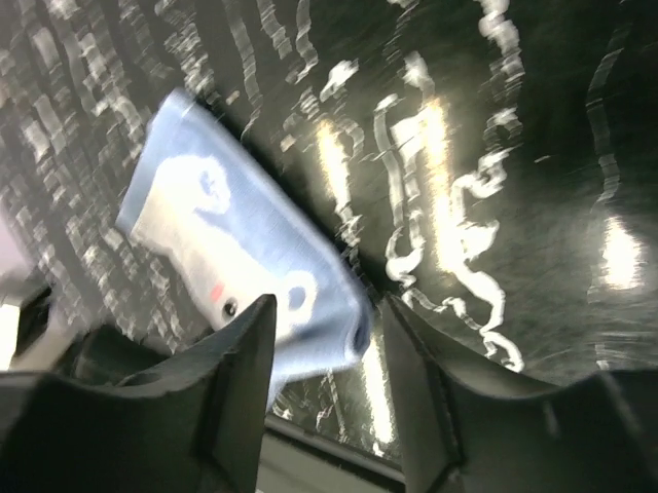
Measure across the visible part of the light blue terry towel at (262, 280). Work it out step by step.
True span ≈ 21.7 cm
Endpoints: (145, 144), (339, 368)
Span in pixels = √((339 - 145)² + (368 - 144)²) = 296 px
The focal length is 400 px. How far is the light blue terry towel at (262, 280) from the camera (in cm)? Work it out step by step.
Distance = focal length × true span / span in pixels = 400 × 21.7 / 296 = 29.3 cm
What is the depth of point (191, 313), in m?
0.41
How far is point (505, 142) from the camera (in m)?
0.18
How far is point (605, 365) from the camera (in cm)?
19.3
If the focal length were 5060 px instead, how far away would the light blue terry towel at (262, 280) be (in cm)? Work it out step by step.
Distance = focal length × true span / span in pixels = 5060 × 21.7 / 296 = 371.0 cm
